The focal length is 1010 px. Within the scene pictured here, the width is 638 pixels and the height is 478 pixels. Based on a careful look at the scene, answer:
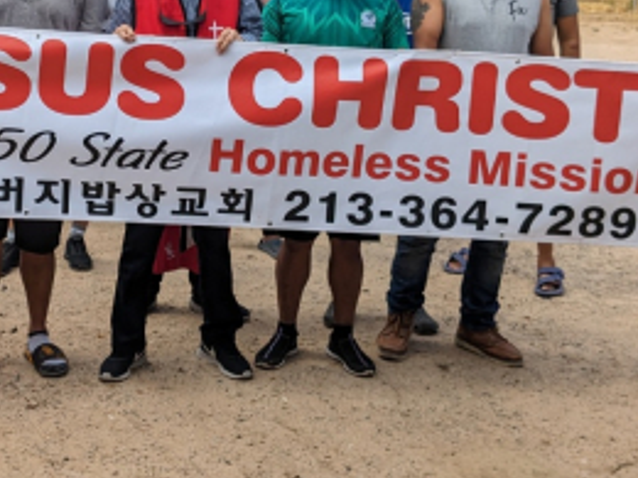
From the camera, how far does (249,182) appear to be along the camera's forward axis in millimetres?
4307

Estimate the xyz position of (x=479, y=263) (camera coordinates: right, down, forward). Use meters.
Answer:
(0.75, 0.11, 4.98)

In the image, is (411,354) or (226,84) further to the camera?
(411,354)

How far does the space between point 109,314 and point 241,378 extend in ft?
3.53

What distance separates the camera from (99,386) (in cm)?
436

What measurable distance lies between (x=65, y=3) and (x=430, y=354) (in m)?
2.45

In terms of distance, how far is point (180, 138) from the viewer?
4200mm

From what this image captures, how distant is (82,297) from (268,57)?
1969mm

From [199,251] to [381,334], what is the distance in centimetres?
108

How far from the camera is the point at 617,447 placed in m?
4.33

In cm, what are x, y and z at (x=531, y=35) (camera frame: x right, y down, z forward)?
(97, -95, 476)

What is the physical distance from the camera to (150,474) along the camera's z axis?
3.68 metres

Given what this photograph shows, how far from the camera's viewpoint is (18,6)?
4.00 m

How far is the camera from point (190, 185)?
13.9 feet

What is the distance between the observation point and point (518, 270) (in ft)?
22.0

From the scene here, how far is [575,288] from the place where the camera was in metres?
6.40

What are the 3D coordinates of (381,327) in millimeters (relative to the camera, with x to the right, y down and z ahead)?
(312, 451, 5408)

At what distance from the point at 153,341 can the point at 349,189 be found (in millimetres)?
1302

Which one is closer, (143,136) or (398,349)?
(143,136)

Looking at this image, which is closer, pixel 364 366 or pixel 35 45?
pixel 35 45

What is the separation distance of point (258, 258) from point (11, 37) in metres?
2.89
